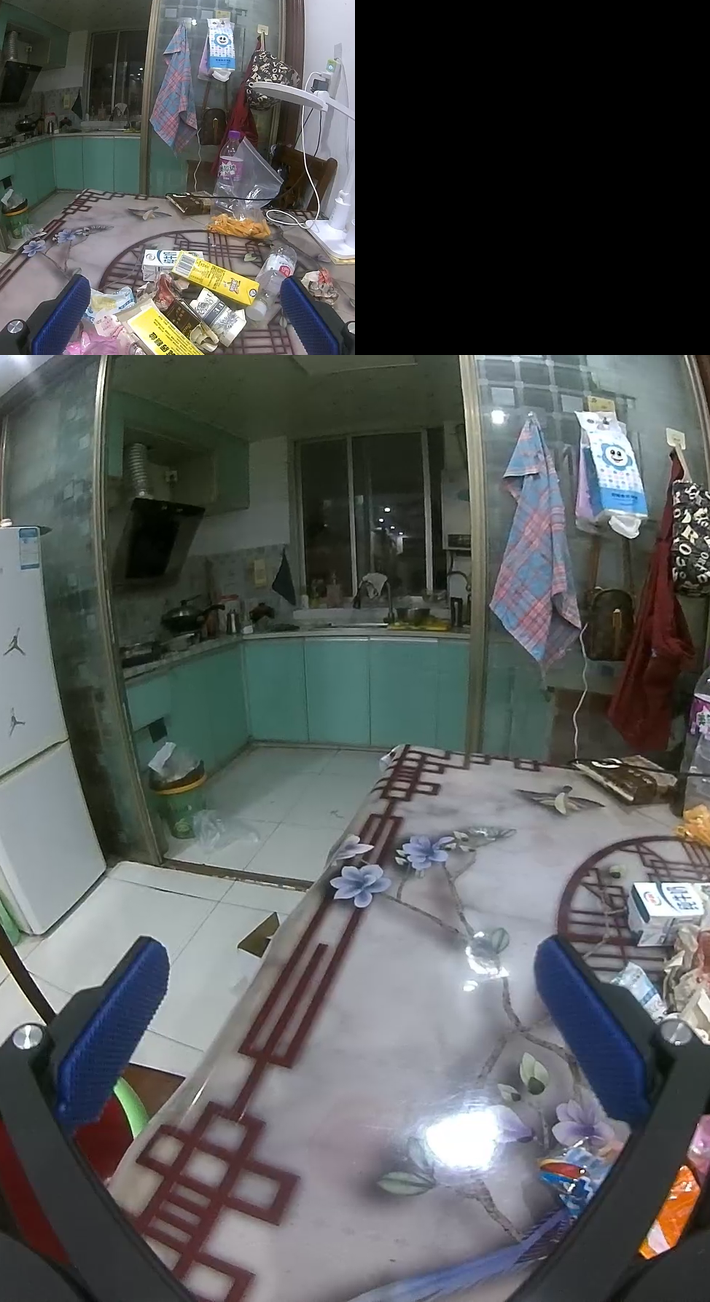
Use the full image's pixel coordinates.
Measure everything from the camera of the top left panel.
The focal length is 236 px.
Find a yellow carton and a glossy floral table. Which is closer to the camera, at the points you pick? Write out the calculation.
Yellow carton: pixel (215, 279), depth: about 33.6 cm
Glossy floral table: pixel (62, 261), depth: about 43.0 cm
Depths: 33.6 < 43.0
Closer: yellow carton
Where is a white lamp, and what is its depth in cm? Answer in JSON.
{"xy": [338, 223], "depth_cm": 60.1}
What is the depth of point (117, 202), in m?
0.727
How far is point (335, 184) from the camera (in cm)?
73.8
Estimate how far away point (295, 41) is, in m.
0.875
